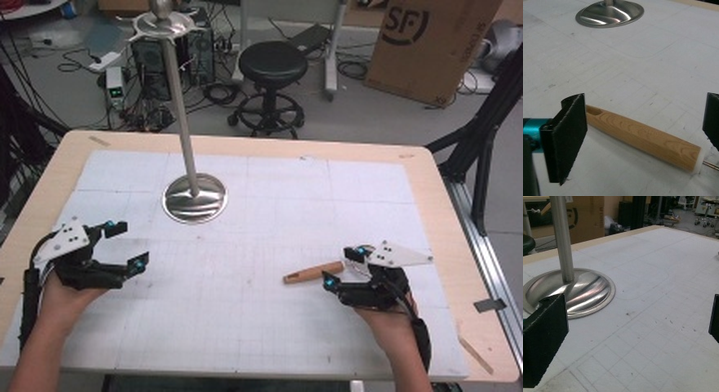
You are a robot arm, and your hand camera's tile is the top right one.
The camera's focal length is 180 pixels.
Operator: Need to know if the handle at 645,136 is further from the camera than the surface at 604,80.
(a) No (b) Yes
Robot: (a)
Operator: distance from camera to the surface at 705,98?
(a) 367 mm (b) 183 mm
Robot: (b)
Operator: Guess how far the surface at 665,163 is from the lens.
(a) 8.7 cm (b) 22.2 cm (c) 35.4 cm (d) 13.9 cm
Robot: (d)
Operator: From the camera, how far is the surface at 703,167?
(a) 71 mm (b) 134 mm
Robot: (b)
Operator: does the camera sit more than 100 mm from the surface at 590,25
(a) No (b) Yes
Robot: (b)
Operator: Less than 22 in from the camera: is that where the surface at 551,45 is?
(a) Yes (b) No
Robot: (a)
